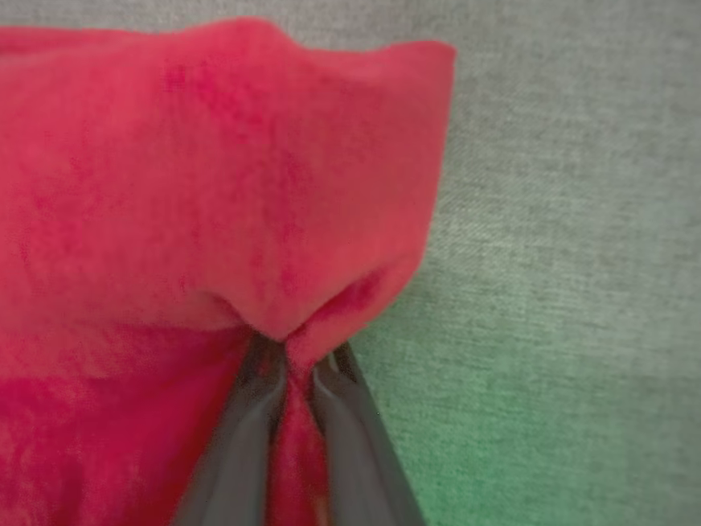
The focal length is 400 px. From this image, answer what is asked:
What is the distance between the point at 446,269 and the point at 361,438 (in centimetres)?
4.5

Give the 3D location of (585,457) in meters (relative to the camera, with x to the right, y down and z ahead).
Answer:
(0.052, 0.044, 0.098)

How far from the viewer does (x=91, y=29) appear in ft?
0.297

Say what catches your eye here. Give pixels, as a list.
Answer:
- red garment [95, 205]

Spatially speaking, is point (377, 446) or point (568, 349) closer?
point (377, 446)

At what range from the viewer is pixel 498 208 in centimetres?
9.5

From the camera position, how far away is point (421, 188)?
8.9cm

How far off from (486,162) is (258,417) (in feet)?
0.239

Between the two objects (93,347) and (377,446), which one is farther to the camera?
(93,347)

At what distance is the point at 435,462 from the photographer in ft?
0.320

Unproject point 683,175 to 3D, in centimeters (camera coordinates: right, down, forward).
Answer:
(7.3, -1.9, 9.6)

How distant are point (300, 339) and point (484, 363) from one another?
4.3cm

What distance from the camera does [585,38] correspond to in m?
0.096

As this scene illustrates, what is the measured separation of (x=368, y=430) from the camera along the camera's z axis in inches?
2.58

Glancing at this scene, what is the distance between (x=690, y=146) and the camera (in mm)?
96

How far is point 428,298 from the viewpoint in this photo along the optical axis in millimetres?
95

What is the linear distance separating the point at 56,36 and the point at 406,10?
0.089 metres
